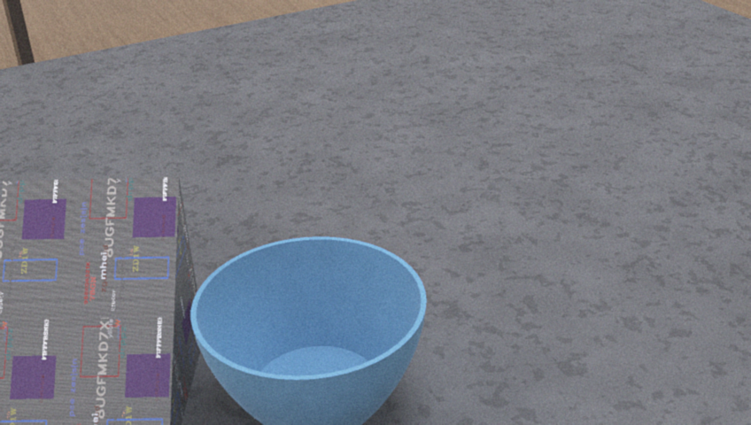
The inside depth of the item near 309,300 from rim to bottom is 0.072 m.
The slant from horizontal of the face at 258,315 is 66°.
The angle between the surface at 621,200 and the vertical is 90°.
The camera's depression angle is 31°.
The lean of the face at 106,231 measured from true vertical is 45°.
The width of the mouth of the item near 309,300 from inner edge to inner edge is 0.139 m.
